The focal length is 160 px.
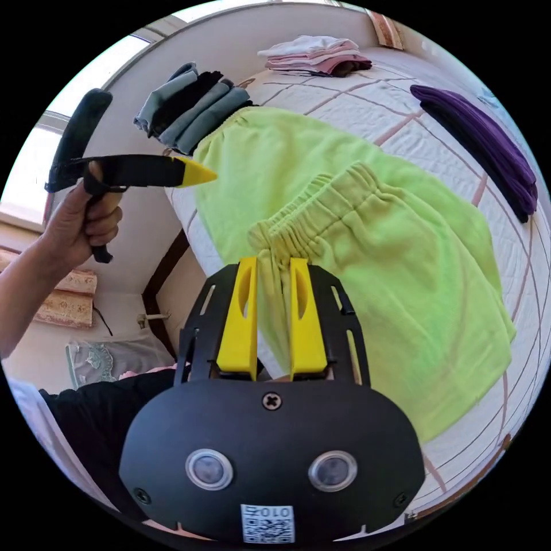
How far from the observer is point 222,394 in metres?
0.05

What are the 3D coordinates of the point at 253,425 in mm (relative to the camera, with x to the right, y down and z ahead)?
(-7, 46, 39)

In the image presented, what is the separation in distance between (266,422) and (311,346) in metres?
0.04

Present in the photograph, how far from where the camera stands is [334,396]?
46 millimetres

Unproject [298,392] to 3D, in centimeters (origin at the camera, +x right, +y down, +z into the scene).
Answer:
(0.8, 3.8, 4.8)

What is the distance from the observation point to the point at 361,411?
41mm

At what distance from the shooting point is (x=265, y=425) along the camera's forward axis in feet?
0.13

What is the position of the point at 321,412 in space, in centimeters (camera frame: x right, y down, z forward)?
(1.5, 4.4, 4.2)

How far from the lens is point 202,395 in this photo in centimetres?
4.5

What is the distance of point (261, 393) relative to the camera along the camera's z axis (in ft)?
0.16

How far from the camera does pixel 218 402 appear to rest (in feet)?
0.14

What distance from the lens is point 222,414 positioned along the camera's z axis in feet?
0.14

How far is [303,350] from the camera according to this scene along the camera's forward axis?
0.221ft
